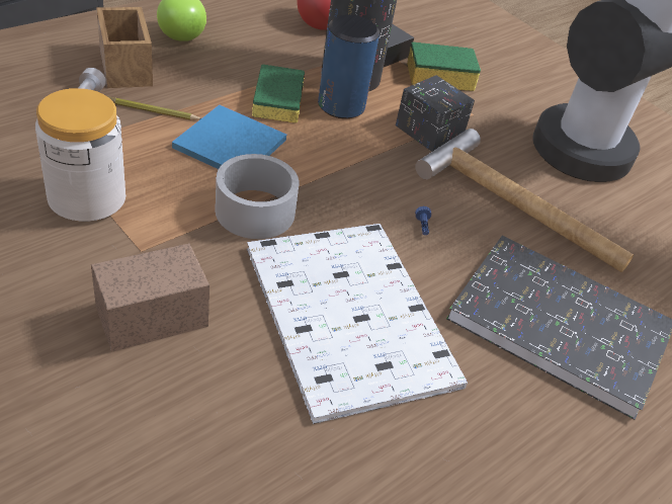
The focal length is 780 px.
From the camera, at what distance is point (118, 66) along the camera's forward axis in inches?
40.07

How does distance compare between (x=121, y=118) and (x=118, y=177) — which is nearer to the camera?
(x=118, y=177)

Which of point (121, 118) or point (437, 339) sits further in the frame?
point (121, 118)

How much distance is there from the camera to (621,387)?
30.12 inches

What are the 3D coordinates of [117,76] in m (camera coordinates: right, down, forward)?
(-0.285, -0.229, 1.027)

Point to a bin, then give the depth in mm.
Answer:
[124,56], 1010 mm

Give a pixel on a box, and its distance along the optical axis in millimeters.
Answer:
(433, 111), 1001 millimeters

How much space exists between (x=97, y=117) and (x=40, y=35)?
0.40 meters

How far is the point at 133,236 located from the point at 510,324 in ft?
1.36

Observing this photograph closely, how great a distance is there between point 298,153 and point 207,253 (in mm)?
214

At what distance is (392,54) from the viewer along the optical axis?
1.16m

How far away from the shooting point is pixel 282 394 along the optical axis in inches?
28.61

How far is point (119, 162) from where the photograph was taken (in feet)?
2.72

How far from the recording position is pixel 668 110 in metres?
2.59

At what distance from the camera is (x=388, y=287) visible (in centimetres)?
82.9

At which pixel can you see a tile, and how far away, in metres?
(227, 138), 0.978 metres

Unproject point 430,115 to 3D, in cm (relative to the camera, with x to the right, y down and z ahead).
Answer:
(12.3, -17.7, 100.8)

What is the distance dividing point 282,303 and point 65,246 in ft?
0.78

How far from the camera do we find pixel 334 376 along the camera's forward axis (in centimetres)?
73.6

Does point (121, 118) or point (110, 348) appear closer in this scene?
point (110, 348)
